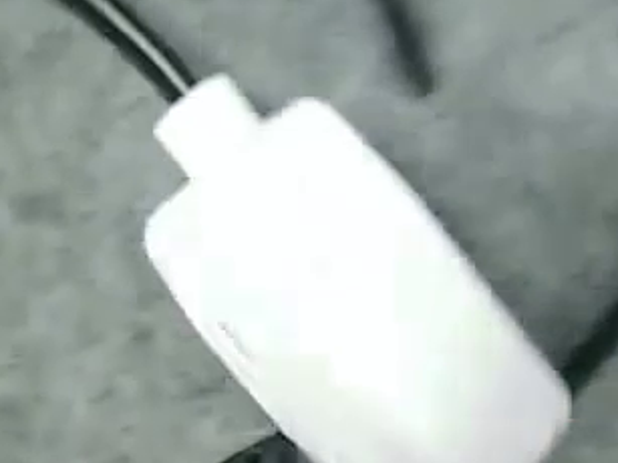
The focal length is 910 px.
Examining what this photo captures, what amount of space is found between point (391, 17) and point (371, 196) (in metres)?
0.03

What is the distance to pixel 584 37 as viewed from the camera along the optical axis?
0.413 ft

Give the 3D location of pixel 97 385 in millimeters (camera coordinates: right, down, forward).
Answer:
(-29, 21, 124)

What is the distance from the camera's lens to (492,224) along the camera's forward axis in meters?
0.13

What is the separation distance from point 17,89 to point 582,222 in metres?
0.08

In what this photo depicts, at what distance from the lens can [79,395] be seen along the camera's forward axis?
0.12 m

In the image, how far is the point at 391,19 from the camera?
0.398ft

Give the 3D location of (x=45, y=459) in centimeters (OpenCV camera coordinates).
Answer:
(-3.6, 3.1, 12.5)

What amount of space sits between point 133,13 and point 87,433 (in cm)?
5.6

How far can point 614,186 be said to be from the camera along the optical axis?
13.1 cm

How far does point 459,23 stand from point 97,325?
0.06 metres

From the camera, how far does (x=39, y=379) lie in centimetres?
12.3

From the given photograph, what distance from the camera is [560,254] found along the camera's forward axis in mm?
132

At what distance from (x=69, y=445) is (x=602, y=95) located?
8.9 cm

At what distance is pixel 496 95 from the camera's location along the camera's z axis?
12.6 centimetres

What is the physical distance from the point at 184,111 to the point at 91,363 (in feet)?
0.12

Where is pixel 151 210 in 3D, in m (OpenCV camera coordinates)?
(-0.020, -0.003, 0.121)

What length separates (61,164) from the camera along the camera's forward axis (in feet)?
0.39
